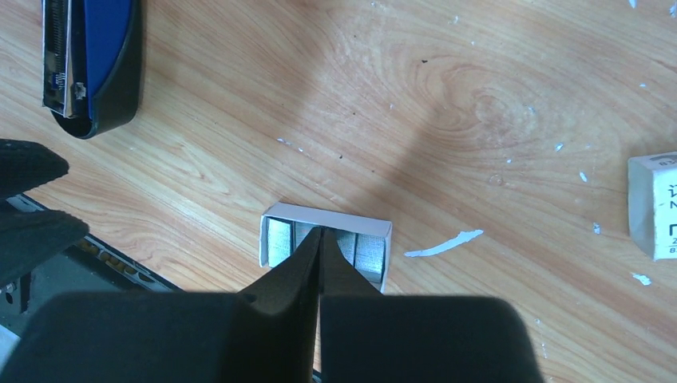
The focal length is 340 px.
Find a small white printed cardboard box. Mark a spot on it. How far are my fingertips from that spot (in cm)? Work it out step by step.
Where the fingertips would meet: pixel (321, 234), depth: about 14.9 cm
Small white printed cardboard box: pixel (652, 169), depth: about 10.1 cm
Forward = object depth - fingertip depth = 10.1 - 14.9 = -4.8 cm
Right of the fingertips: about 10.0 cm
Down from the fingertips: about -2.5 cm
Distance = sqrt(forward^2 + right^2 + down^2) = sqrt((-4.8)^2 + 10.0^2 + (-2.5)^2) = 11.4 cm
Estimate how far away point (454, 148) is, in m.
0.129
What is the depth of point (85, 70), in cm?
13.4
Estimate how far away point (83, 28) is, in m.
0.128
